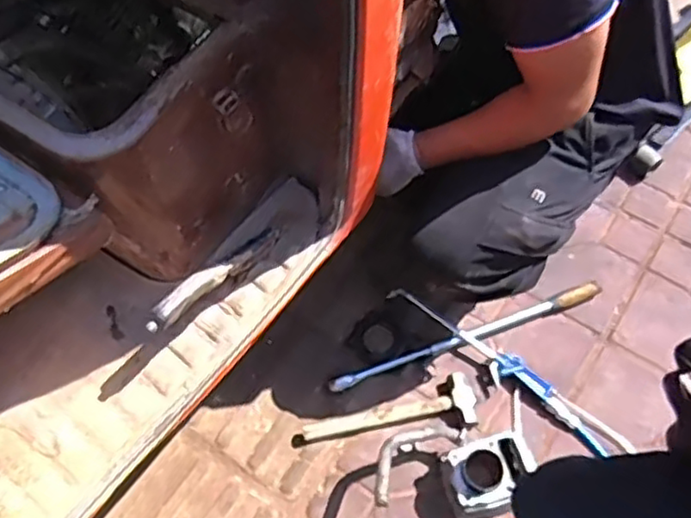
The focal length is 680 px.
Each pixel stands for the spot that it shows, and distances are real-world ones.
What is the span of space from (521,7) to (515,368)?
0.70 meters

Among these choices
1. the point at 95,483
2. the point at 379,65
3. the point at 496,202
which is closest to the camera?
the point at 379,65

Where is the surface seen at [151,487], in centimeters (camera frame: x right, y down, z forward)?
(-35.2, 41.6, 124.7)

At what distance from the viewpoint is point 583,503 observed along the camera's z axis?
0.65 m

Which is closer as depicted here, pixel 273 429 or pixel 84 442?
pixel 84 442

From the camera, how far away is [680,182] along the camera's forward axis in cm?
152.6

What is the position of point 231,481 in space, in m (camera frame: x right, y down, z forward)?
(-0.205, 0.403, 1.237)

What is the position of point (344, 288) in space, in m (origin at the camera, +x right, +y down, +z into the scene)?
(-0.001, 0.059, 1.353)

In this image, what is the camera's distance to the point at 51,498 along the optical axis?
84.1cm

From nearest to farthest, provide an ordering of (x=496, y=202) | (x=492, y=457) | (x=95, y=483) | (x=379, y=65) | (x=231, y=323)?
(x=379, y=65) → (x=95, y=483) → (x=231, y=323) → (x=496, y=202) → (x=492, y=457)

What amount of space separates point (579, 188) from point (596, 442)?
0.49 meters

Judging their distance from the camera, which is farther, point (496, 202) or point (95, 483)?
point (496, 202)

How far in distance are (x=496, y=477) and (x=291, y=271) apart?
51.3cm

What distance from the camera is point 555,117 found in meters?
1.00

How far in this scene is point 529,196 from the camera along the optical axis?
40.95 inches

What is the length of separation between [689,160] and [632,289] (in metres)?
0.39

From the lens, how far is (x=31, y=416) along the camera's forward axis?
88.9cm

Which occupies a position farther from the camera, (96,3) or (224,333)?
(96,3)

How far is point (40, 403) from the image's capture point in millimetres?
901

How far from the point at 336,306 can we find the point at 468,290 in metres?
0.35

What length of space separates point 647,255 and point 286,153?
34.41 inches

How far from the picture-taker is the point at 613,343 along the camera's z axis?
134.3 cm

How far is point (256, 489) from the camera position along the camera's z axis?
1.23 metres
